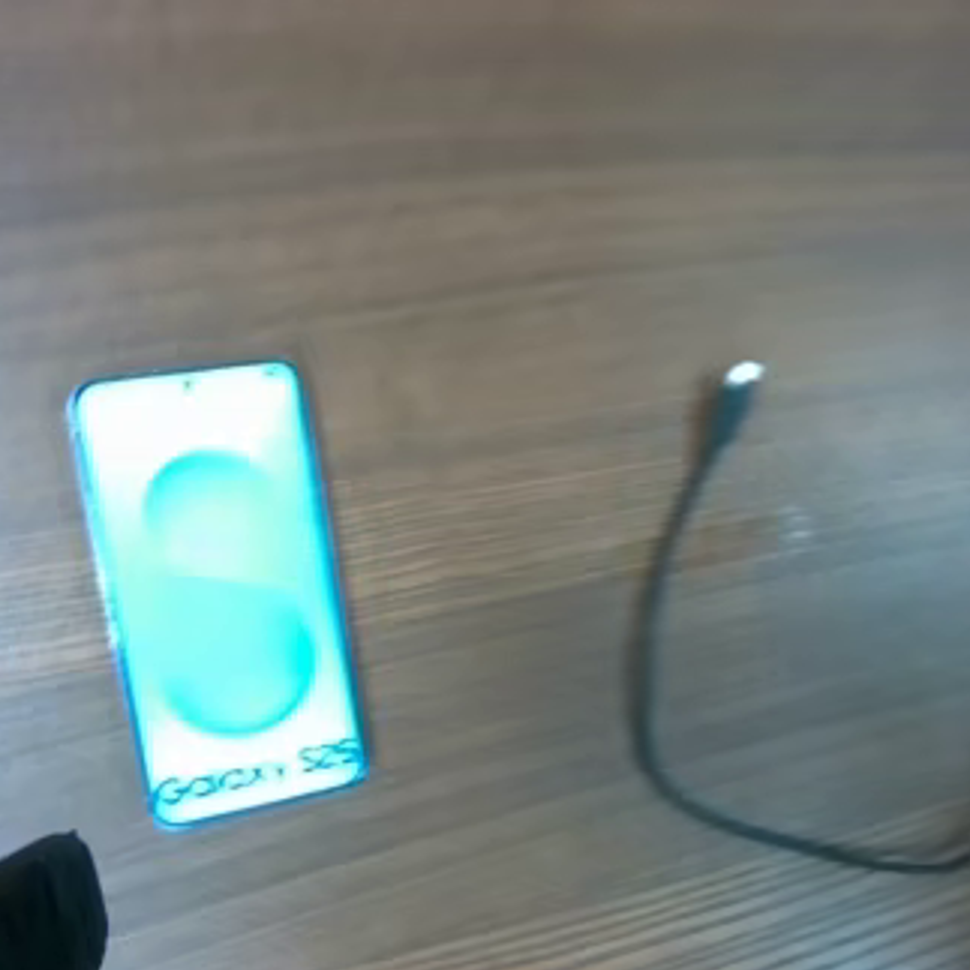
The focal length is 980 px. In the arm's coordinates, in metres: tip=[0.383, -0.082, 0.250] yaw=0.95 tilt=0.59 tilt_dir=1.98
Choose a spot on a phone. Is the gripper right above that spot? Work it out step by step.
Phone: pixel (196, 439)
Where the gripper would land: (340, 670)
Offset right in the picture ≈ -0.047 m
Offset up in the picture ≈ 0.074 m
Picture right, in the arm's axes = (cos(yaw), sin(yaw)) = (cos(0.95), sin(0.95)) = (0.582, 0.813)
Picture up, in the arm's axes = (-sin(yaw), cos(yaw)) = (-0.813, 0.582)
Move = offset right · picture right + offset up · picture up = -0.047 · (0.582, 0.813) + 0.074 · (-0.813, 0.582) = (-0.088, 0.005) m
Goal = tip + move = (0.383, -0.082) + (-0.088, 0.005) = (0.295, -0.077) m
Distance to move = √((-0.088)² + 0.005²) = 0.088 m
Lined up (within 0.02 m)? 0.088 ≥ 0.02, so no
